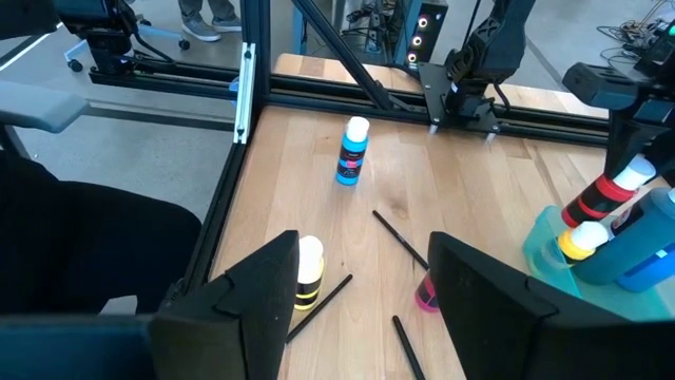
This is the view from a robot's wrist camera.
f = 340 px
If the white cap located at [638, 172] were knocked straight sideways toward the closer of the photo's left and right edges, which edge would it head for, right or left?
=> Right.
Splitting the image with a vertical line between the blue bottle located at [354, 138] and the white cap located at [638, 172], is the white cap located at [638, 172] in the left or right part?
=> Right.
